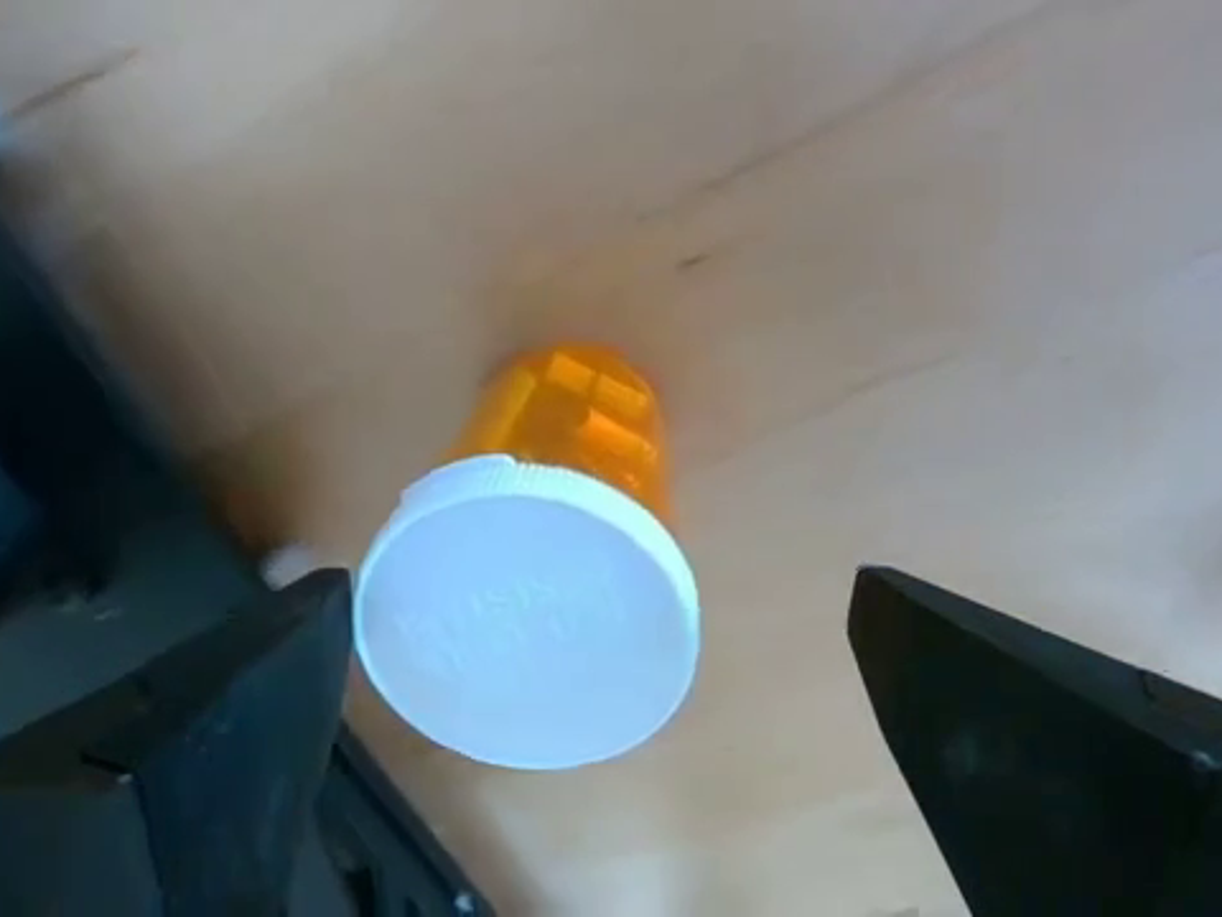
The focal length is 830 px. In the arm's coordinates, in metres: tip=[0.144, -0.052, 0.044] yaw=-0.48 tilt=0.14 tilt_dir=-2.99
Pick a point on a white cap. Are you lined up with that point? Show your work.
White cap: pixel (525, 597)
Where the gripper would land: (595, 609)
Error right in the picture ≈ -0.008 m
Error up in the picture ≈ 0.009 m
Picture right, in the arm's axes = (cos(yaw), sin(yaw)) = (cos(-0.48), sin(-0.48)) = (0.887, -0.462)
Picture up, in the arm's axes = (-sin(yaw), cos(yaw)) = (0.462, 0.887)
Move = error right × picture right + error up × picture up = -0.008 × (0.887, -0.462) + 0.009 × (0.462, 0.887) = (-0.003, 0.012) m
New position = tip + move = (0.144, -0.052) + (-0.003, 0.012) = (0.141, -0.040) m
Distance to move = √((-0.003)² + 0.012²) = 0.012 m
Lined up (within 0.02 m)? 0.012 < 0.02, so yes
